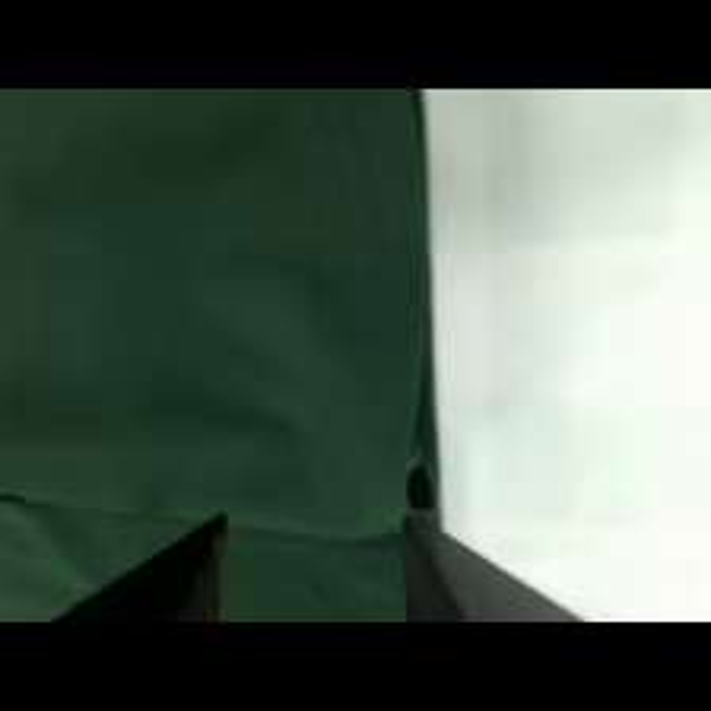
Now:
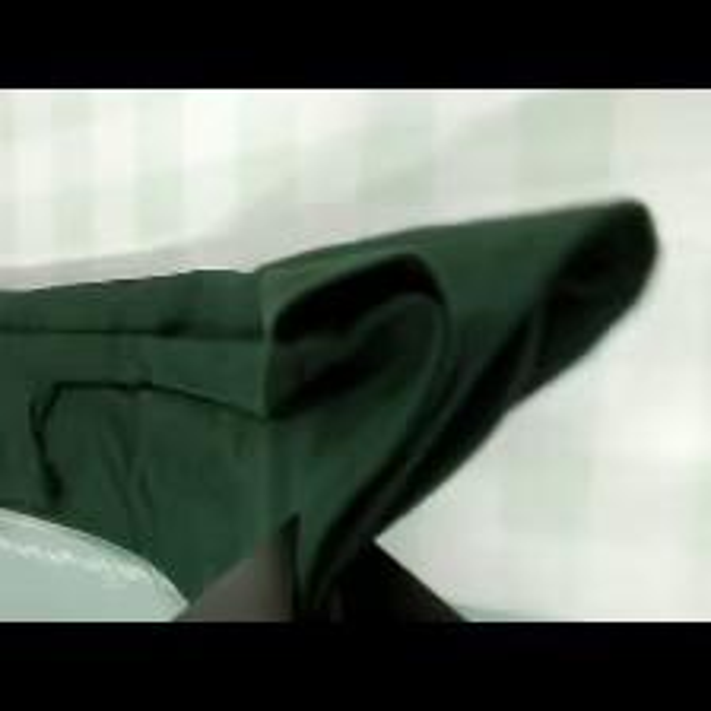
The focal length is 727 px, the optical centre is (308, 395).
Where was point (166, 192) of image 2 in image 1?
out of view
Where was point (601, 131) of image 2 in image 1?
out of view
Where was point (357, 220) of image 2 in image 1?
out of view
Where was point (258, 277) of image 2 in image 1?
out of view
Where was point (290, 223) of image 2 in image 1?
out of view
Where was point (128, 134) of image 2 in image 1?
out of view
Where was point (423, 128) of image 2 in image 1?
out of view
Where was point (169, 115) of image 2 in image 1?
out of view
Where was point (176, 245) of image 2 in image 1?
out of view
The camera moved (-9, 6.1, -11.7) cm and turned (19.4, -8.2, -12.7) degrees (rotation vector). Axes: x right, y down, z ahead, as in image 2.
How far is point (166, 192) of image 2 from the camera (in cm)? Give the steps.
Same point in image 1: out of view, so can't triangulate
Depth by eye ≈ 42.4 cm
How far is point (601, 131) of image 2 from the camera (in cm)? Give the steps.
Same point in image 1: out of view, so can't triangulate
Depth by eye ≈ 29.8 cm
